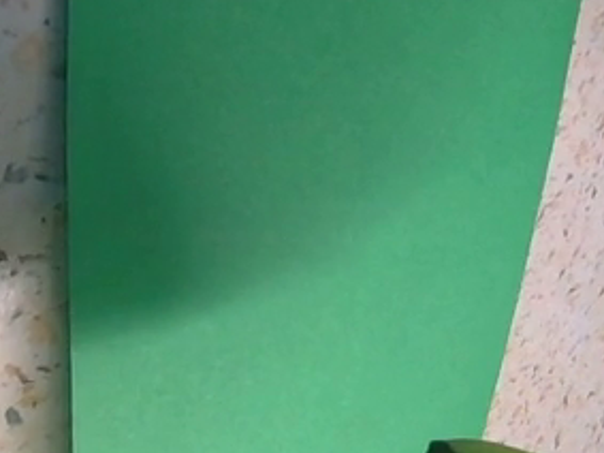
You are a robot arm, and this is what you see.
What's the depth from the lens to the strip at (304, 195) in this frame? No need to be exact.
12 centimeters
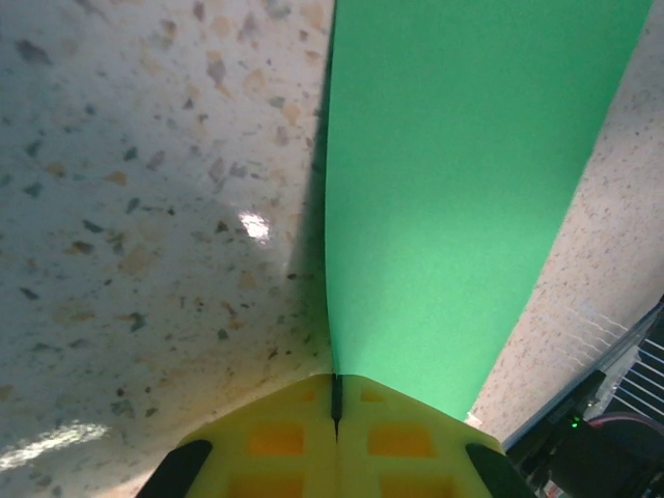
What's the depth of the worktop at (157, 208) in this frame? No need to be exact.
6 centimeters
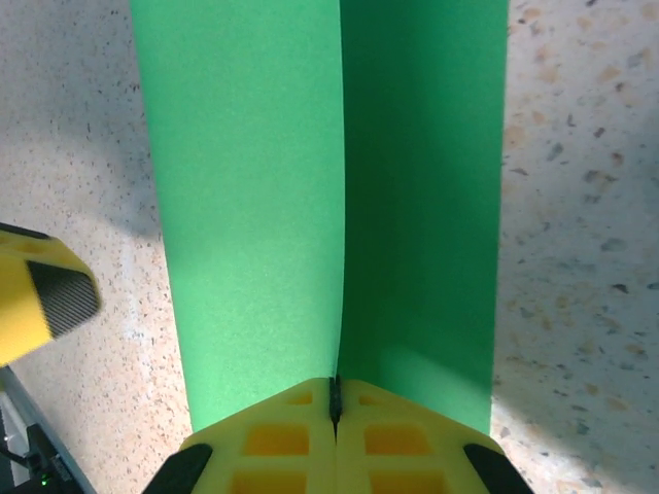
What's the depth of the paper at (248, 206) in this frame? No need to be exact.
14 centimeters
